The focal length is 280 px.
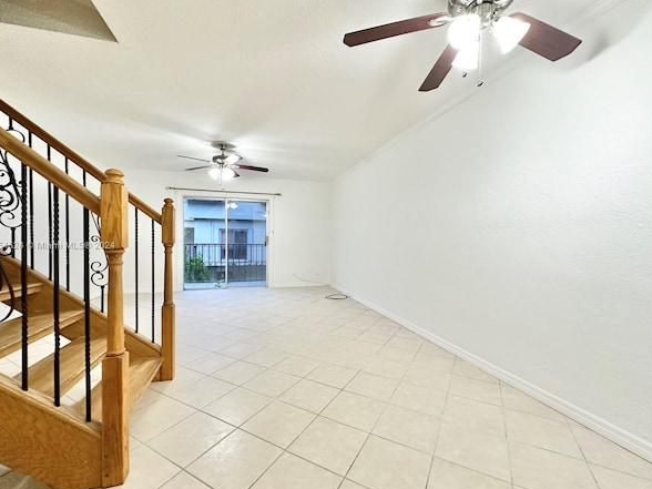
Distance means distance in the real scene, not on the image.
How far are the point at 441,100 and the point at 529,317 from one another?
1.98 metres

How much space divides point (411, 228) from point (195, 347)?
102 inches

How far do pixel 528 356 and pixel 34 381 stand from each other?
9.22 feet

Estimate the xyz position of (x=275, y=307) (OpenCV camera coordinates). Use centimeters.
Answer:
(-77, 96, 435)

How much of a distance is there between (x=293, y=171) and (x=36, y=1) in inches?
146

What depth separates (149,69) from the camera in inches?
84.5

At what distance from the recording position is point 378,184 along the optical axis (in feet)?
13.4

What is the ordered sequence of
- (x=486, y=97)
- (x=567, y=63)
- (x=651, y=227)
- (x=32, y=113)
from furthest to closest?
(x=32, y=113), (x=486, y=97), (x=567, y=63), (x=651, y=227)

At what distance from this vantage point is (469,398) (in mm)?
1892

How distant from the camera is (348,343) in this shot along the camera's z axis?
2.87m

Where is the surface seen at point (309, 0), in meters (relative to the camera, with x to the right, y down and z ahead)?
(-0.09, -1.32, 1.55)

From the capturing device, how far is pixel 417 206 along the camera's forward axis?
320 cm

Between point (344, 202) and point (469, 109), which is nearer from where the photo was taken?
point (469, 109)

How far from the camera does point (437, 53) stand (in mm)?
1950

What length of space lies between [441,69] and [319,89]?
1.10 metres

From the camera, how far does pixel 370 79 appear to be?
88.9 inches

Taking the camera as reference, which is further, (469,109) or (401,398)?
(469,109)

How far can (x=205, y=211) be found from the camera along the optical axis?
6.68 m

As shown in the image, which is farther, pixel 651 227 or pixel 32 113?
pixel 32 113

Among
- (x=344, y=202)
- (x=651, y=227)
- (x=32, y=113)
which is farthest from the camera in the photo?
(x=344, y=202)

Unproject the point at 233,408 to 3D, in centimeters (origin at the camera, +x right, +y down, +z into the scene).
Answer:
(-57, 101, 176)

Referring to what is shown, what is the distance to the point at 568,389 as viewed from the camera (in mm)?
1713

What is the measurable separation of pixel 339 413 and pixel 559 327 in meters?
1.47
